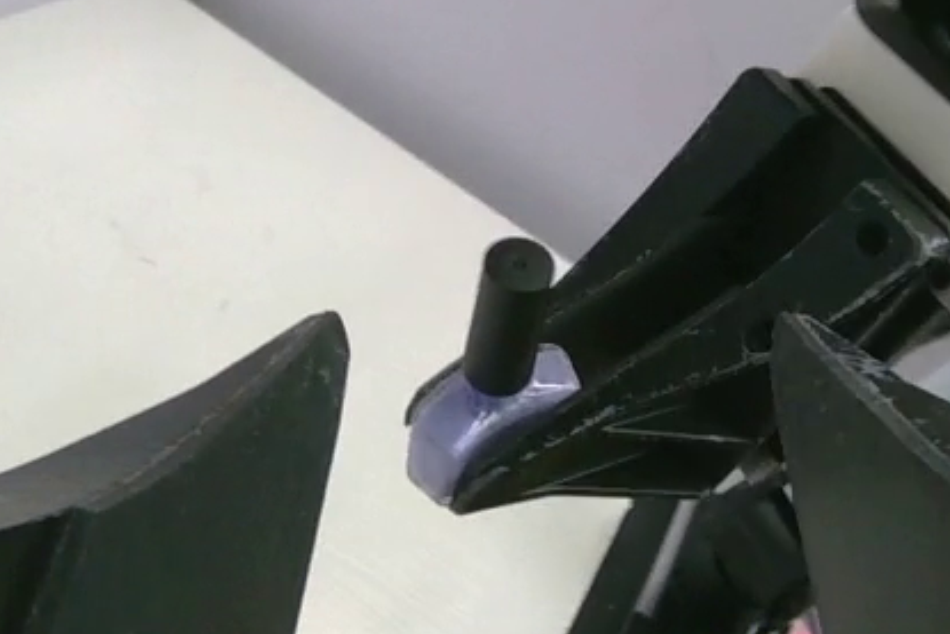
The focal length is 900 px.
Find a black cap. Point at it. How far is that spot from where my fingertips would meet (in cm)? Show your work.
Where the fingertips would meet: pixel (557, 333), depth ~ 14.9 cm
Black cap: pixel (504, 335), depth ~ 19.0 cm
Forward = object depth - fingertip depth = 19.0 - 14.9 = 4.1 cm
Right of the fingertips ~ -1.2 cm
Down from the fingertips ~ 0.5 cm
Total distance = sqrt(forward**2 + right**2 + down**2) = sqrt(4.1**2 + (-1.2)**2 + 0.5**2) = 4.3 cm
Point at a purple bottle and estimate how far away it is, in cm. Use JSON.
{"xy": [509, 381], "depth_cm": 20.1}
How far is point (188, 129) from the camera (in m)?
0.80
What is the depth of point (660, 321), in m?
0.24
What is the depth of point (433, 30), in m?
0.89
